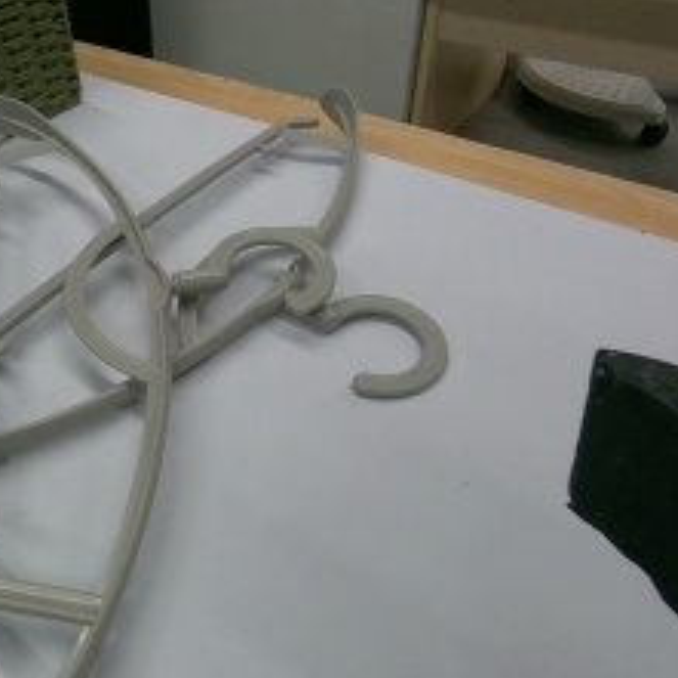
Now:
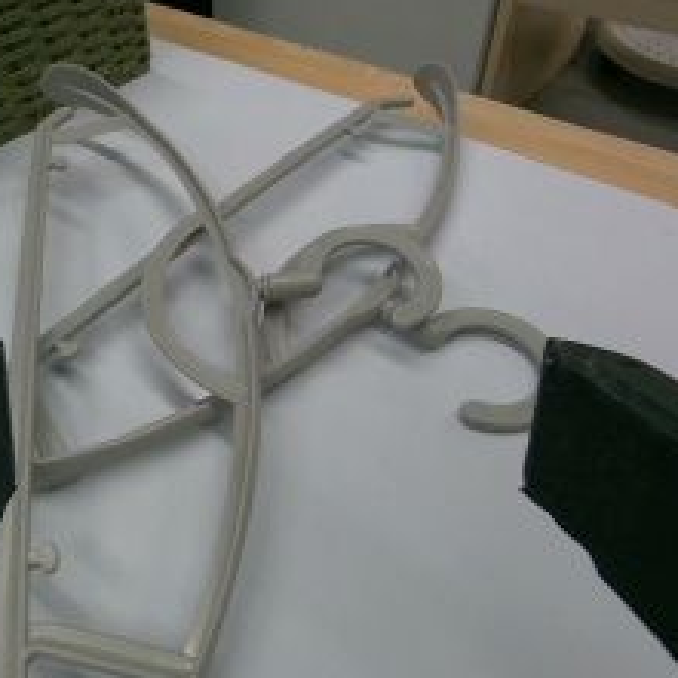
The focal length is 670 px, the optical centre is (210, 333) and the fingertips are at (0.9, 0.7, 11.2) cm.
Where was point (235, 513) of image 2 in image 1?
[144, 474]
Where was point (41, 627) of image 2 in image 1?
out of view
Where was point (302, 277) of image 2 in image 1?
[210, 273]
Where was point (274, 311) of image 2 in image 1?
[187, 305]
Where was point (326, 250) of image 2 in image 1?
[233, 249]
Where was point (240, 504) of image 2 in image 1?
[149, 466]
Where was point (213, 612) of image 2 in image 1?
[121, 561]
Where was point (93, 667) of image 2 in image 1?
[13, 609]
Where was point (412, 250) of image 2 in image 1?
[310, 246]
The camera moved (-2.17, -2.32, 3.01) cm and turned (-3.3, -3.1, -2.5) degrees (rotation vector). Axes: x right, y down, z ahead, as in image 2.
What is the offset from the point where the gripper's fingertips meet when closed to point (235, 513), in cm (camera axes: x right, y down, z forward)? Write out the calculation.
Match in image 1: (144, 474)
Lens distortion: small
Without the rotation = (144, 474) rotated by (3.3, 3.1, 2.5) degrees = (176, 431)
Shift in y = 431 - 513 = -82 px
Pixels from centre = 431 - 333 = 98 px
Depth = (focal length · move down - pixels from centre · move ahead) / shift = (670 · (-2.32) - 98 · 3.01) / (-82) = (-1554.4 - 294.98) / (-82) = -1849.38 / (-82) = 22.6 cm
Right of the camera = (x - centre x) · depth / focal length = (235 - 210) · 22.6 / 670 = 0.8 cm
Down from the camera = (y - centre y) · depth / focal length = (513 - 333) · 22.6 / 670 = 6.1 cm
Offset = (right, down, depth) - fingertips = (0.8, 6.1, 22.6) - (0.9, 0.7, 11.2) = (-0.1, 5.4, 11.4) cm
Would closing now pinch that exact spot? no
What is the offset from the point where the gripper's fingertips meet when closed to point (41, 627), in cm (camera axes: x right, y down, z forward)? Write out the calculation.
Match in image 1: out of view, so can't triangulate
Depth ≈ 21.0 cm
Right of the camera = (x - centre x) · depth / focal length = (41 - 210) · 21.0 / 670 = -5.3 cm
Down from the camera = (y - centre y) · depth / focal length = (627 - 333) · 21.0 / 670 = 9.2 cm
Offset = (right, down, depth) - fingertips = (-5.3, 9.2, 21.0) - (0.9, 0.7, 11.2) = (-6.2, 8.5, 9.8) cm
Would closing now pinch that exact spot? no
